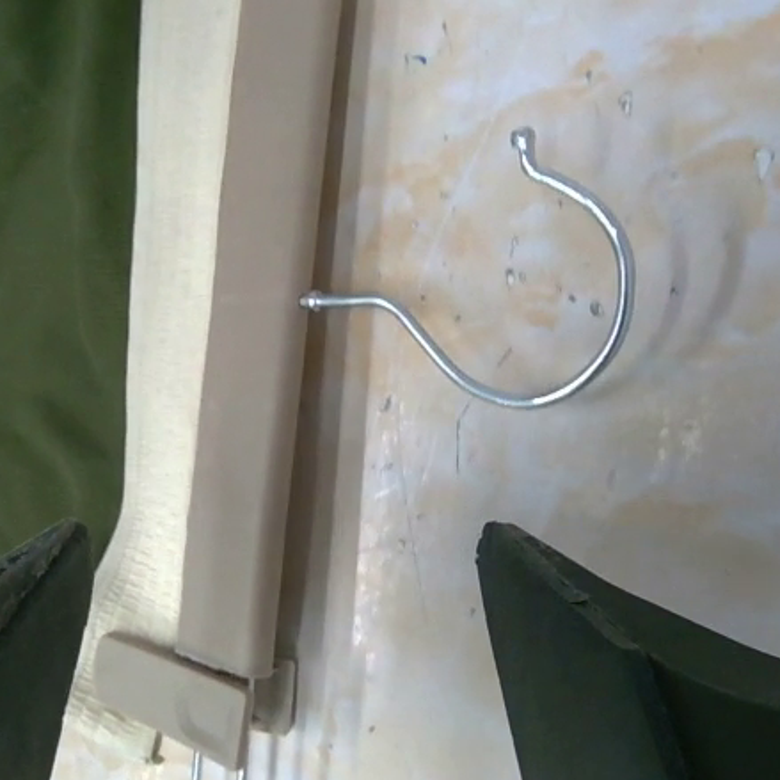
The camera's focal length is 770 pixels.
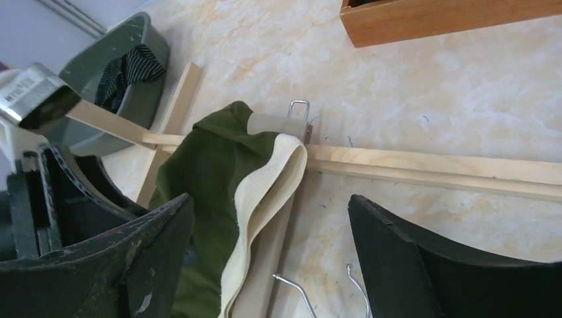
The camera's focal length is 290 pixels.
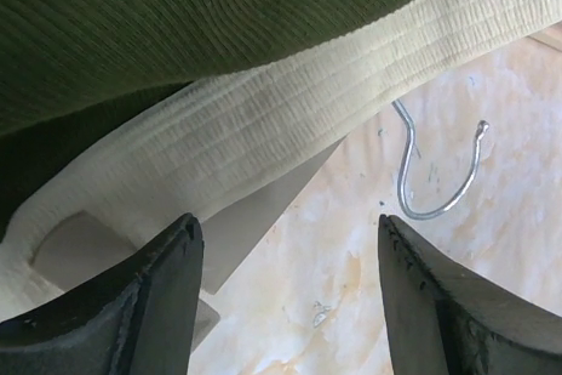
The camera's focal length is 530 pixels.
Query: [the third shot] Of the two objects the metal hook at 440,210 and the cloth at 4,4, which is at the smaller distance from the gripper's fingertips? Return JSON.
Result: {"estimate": "cloth"}
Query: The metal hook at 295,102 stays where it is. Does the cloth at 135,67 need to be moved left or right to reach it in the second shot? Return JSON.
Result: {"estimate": "right"}
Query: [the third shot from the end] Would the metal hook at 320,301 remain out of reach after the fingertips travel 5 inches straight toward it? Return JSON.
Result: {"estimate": false}
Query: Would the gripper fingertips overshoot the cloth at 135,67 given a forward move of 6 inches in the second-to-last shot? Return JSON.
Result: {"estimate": false}
